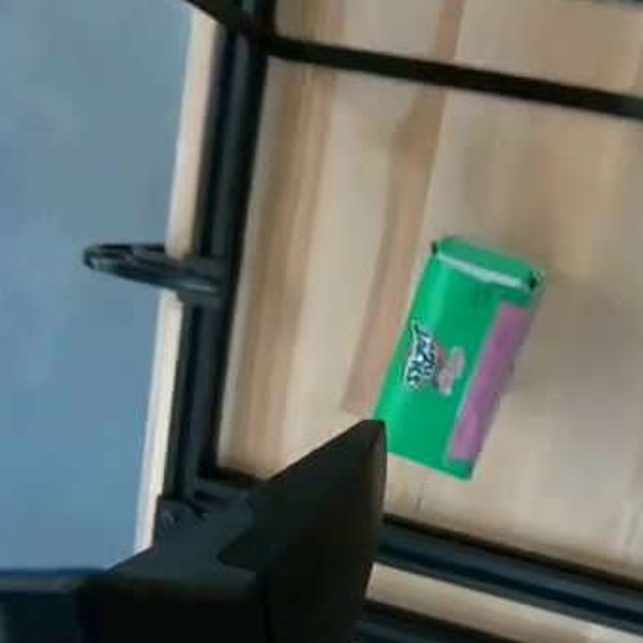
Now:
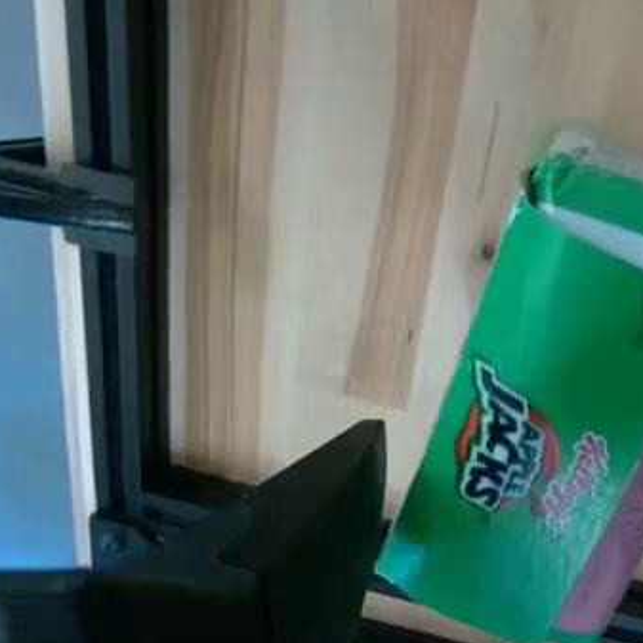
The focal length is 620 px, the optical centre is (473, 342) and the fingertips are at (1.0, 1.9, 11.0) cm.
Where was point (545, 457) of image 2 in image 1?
[438, 358]
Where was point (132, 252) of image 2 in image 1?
[216, 308]
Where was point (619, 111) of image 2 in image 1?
[513, 226]
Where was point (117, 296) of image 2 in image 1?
[201, 338]
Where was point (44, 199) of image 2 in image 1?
[167, 273]
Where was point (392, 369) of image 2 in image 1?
[373, 394]
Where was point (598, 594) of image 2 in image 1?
[467, 433]
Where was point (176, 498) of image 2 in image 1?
[222, 484]
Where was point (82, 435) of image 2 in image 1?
[159, 436]
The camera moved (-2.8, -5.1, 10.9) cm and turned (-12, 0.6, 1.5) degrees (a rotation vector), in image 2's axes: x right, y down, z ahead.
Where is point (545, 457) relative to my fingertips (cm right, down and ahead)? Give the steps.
In image 1: (438, 358)
Lens distortion: small
Without the rotation = (438, 358) rotated by (12, -0.6, -1.5) degrees = (430, 228)
Shift in y = 228 - 457 = -229 px
Pixels from centre = 228 - 342 = -114 px
Depth = (focal length * move down - pixels from centre * move ahead) / shift = (620 * (-5.1) - (-114) * 10.9) / (-229) = (-3162 - (-1242.6)) / (-229) = -1919.4 / (-229) = 8.4 cm
Right of the camera = (x - centre x) * depth / focal length = (545 - 473) * 8.4 / 620 = 1.0 cm
Down from the camera = (y - centre y) * depth / focal length = (457 - 342) * 8.4 / 620 = 1.6 cm
From the fingertips = (right, down, depth) - fingertips = (1.0, 1.6, 8.4) - (1.0, 1.9, 11.0) = (0.0, -0.3, -2.6) cm
Between the fingers? maybe
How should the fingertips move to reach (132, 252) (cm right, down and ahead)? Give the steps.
In image 1: (216, 308)
Lens distortion: small
Without the rotation = (216, 308) rotated by (12, -0.6, -1.5) degrees = (197, 181)
Shift in y = 181 - 252 = -71 px
Pixels from centre = 181 - 342 = -161 px
Depth = (focal length * move down - pixels from centre * move ahead) / shift = (620 * (-5.1) - (-161) * 10.9) / (-71) = (-3162 - (-1754.9)) / (-71) = -1407.1 / (-71) = 19.8 cm
Right of the camera = (x - centre x) * depth / focal length = (132 - 473) * 19.8 / 620 = -10.9 cm
Down from the camera = (y - centre y) * depth / focal length = (252 - 342) * 19.8 / 620 = -2.9 cm
From the fingertips = (right, down, depth) - fingertips = (-10.9, -2.9, 19.8) - (1.0, 1.9, 11.0) = (-11.9, -4.8, 8.8) cm
Between the fingers? no
